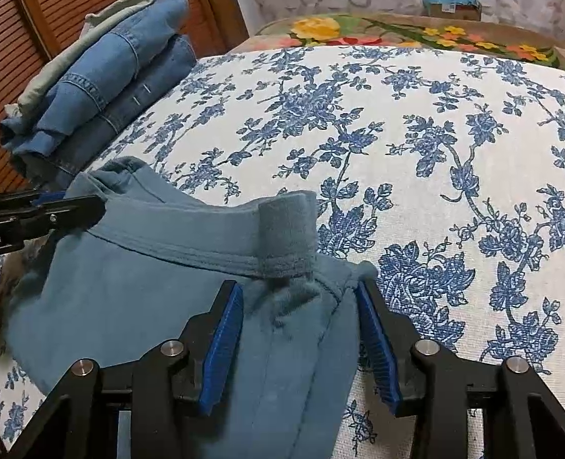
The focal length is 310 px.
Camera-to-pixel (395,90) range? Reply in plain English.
Pixel (395,90) appears at a camera distance of 0.246 m.

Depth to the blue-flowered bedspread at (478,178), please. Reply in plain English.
In camera coordinates, the blue-flowered bedspread at (478,178) has a depth of 0.170 m.

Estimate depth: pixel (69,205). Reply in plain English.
The camera sees pixel (69,205) at a depth of 0.169 m.

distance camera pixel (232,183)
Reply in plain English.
Measured from the camera, pixel (232,183) is 0.220 m away.

